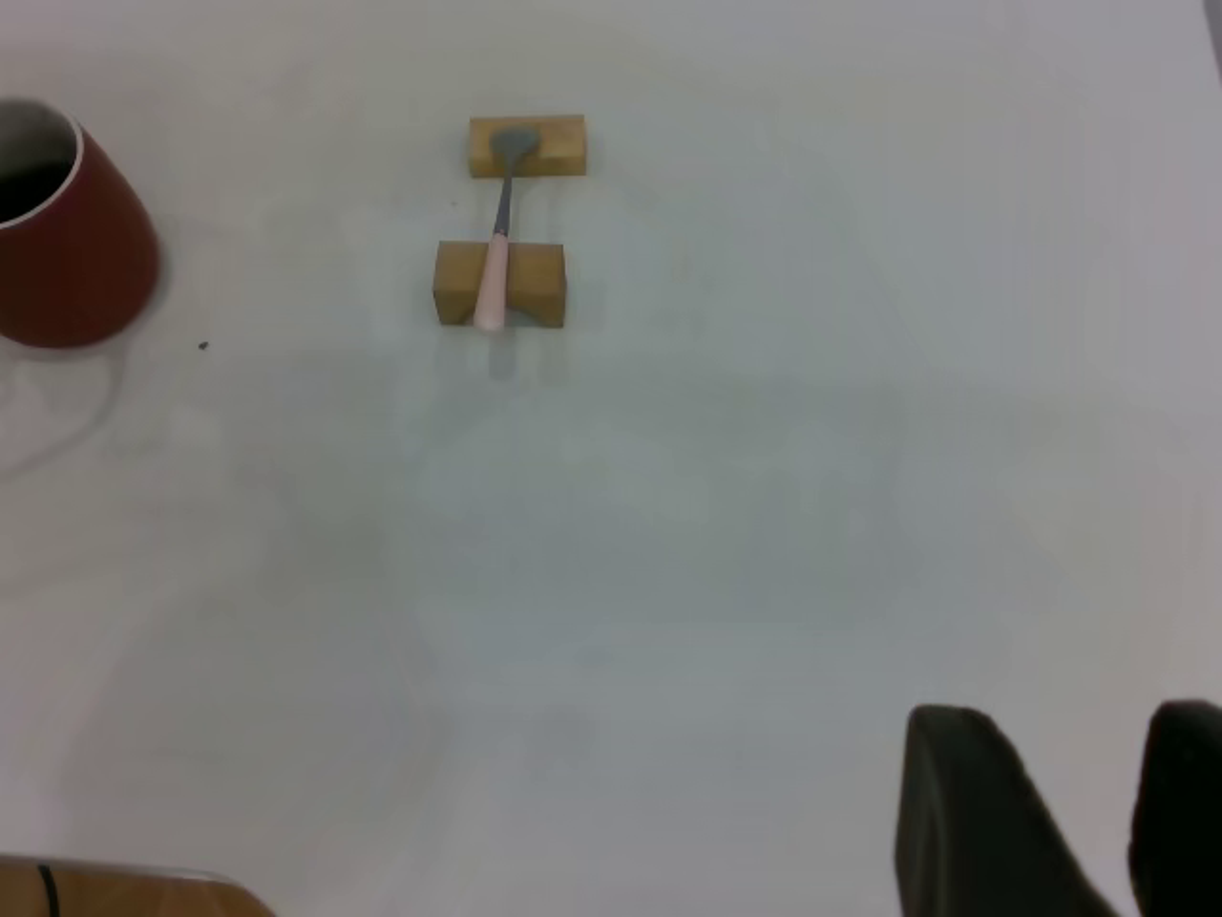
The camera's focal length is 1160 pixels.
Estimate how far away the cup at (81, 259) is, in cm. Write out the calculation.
True span ≈ 10.2 cm
Edges: (81, 127), (81, 346)
Apparent span = 346 - 127 = 219 px
Depth = focal length × true span / apparent span = 1160 × 10.2 / 219 = 54.0 cm
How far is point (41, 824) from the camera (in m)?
0.452
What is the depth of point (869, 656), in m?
0.487
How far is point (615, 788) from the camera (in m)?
0.459
